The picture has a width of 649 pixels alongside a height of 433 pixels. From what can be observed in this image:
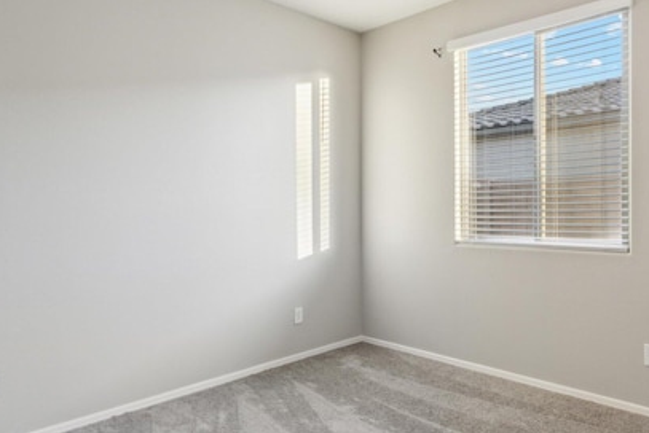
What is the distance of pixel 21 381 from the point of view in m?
2.71

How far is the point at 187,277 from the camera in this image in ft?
10.7

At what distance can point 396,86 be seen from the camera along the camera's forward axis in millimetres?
3905

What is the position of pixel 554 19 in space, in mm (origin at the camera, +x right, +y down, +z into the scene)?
(1401, -1201, 2856)

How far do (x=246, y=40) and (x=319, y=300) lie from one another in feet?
6.55

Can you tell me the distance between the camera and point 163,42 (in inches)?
123

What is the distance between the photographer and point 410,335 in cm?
388

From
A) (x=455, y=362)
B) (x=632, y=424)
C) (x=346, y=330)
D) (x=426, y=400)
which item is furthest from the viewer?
(x=346, y=330)

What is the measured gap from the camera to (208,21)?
3308mm

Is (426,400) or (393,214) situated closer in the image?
(426,400)

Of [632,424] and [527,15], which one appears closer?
[632,424]

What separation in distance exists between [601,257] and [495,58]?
1493 mm

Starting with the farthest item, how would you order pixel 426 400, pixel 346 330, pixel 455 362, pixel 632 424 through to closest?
pixel 346 330 > pixel 455 362 > pixel 426 400 > pixel 632 424

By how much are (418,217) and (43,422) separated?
8.44 feet

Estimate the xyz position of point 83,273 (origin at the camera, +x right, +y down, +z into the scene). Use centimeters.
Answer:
(-126, 30, 287)

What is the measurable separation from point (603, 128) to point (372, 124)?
1.87 metres

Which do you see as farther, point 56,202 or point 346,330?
point 346,330

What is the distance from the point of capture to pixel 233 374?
11.5 feet

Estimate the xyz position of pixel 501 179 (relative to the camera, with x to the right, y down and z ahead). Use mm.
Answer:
(1210, -256, 3268)

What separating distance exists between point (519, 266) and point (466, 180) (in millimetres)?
730

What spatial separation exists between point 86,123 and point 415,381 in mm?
2491

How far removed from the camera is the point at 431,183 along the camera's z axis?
3677 mm

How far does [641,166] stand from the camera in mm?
2525
